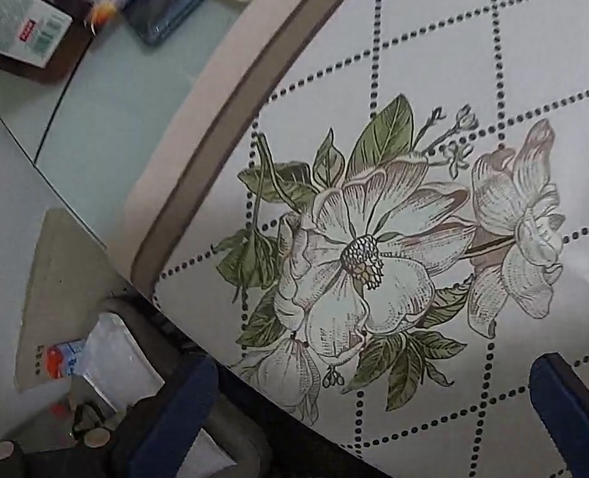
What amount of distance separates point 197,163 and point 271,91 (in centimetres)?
5.3

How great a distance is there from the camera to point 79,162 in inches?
9.16

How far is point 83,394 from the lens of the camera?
2.027ft

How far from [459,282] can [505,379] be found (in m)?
0.051

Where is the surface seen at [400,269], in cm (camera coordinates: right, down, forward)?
(4.6, 1.3, 16.3)

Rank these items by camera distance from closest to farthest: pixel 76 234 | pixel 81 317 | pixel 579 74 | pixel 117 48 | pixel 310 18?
1. pixel 579 74
2. pixel 310 18
3. pixel 117 48
4. pixel 76 234
5. pixel 81 317

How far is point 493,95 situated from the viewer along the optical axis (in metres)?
0.147

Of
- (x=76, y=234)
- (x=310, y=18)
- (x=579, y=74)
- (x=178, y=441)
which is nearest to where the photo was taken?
(x=178, y=441)

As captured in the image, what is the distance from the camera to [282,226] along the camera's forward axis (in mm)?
180

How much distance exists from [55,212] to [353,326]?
483 mm

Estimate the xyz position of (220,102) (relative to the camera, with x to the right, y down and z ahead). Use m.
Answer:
(-0.041, -0.070, 0.191)

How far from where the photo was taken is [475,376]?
0.151 metres

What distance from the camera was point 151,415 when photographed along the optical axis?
8.2 cm

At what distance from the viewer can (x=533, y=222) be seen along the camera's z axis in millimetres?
142

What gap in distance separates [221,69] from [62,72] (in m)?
0.148

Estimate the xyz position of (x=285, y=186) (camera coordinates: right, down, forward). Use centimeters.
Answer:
(-0.4, -2.4, 18.0)

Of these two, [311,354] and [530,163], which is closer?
[530,163]

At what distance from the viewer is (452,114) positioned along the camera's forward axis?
153 mm

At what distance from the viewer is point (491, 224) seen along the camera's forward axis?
5.82 inches

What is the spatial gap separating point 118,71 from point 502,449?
0.310 metres

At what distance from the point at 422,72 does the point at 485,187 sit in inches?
2.36

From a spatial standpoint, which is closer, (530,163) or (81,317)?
(530,163)
